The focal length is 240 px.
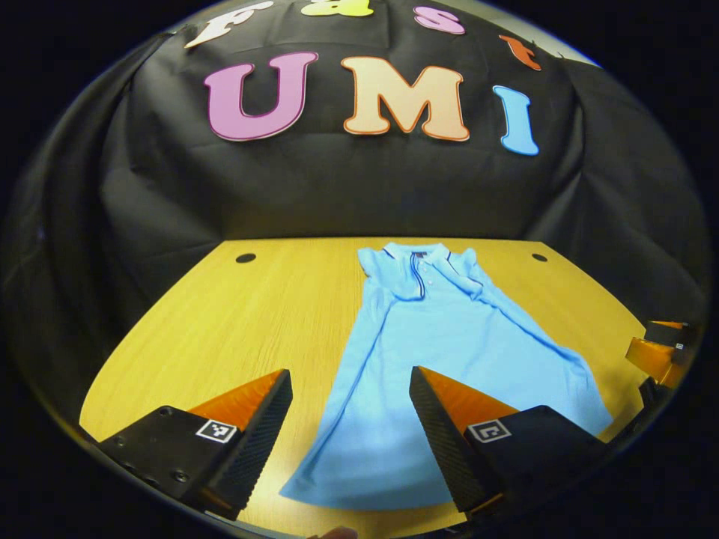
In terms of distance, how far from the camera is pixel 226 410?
78mm

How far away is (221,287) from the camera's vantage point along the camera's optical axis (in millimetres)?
433

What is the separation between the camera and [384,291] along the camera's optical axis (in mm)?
395

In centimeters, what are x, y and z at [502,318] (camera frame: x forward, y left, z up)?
(32.9, -23.0, -8.8)

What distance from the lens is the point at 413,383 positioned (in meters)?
0.14

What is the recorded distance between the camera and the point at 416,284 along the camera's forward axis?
41.7cm

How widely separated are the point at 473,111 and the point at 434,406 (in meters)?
0.72

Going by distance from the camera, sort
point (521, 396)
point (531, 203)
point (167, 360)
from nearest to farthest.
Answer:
point (521, 396) < point (167, 360) < point (531, 203)

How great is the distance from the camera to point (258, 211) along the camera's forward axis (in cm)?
60.5

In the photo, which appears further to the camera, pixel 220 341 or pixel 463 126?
pixel 463 126

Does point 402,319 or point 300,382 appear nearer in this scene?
point 300,382

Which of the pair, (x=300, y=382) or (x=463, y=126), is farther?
(x=463, y=126)

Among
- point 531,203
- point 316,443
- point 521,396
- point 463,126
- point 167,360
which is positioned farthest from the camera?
point 531,203

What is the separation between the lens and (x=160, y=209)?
0.51 metres

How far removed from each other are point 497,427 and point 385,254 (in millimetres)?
491

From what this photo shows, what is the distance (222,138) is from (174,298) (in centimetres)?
46.2

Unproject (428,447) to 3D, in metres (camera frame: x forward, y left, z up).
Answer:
(0.164, -0.069, -0.196)

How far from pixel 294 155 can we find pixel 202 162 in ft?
0.87

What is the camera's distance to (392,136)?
503 mm

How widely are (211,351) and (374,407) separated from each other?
0.24 m

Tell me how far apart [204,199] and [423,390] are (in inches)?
28.14

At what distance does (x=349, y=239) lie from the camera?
25.68 inches

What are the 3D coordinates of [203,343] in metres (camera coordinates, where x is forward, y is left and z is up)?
(0.291, 0.236, -0.126)
